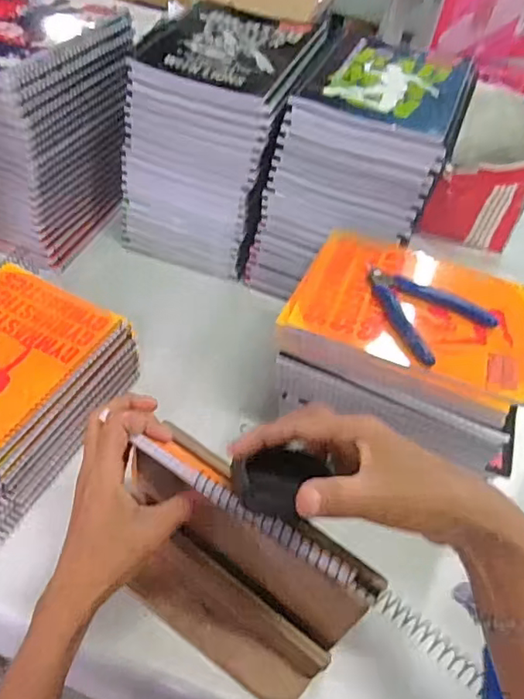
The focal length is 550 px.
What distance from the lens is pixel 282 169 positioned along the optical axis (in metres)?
0.588

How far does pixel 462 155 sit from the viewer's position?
2.986ft

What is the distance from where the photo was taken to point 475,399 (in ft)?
1.505

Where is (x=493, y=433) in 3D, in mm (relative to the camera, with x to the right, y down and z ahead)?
(184, 69, 457)

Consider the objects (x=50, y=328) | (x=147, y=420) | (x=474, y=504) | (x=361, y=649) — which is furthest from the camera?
(x=50, y=328)

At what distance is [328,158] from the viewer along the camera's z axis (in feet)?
1.879

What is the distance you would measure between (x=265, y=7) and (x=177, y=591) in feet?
3.958

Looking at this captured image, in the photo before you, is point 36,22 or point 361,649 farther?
point 36,22

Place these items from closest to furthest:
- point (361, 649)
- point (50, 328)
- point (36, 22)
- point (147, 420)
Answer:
point (147, 420), point (361, 649), point (50, 328), point (36, 22)

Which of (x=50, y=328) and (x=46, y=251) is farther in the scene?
(x=46, y=251)

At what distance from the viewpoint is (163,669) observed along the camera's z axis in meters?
0.413

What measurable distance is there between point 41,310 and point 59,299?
22 millimetres

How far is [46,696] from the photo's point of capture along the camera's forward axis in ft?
1.011

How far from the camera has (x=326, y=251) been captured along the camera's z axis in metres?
0.549

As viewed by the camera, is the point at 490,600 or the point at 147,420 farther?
the point at 147,420

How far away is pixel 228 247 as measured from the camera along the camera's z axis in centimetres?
66.7

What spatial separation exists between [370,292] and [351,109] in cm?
17.7

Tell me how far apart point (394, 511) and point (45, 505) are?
12.83 inches

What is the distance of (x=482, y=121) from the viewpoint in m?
0.880

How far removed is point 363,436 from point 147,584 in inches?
8.94

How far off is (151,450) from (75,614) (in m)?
0.116

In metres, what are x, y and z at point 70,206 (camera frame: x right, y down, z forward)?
(-0.231, -0.170, 0.662)

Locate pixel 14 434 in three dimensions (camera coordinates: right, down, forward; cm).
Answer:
(-20.0, 6.9, 42.2)
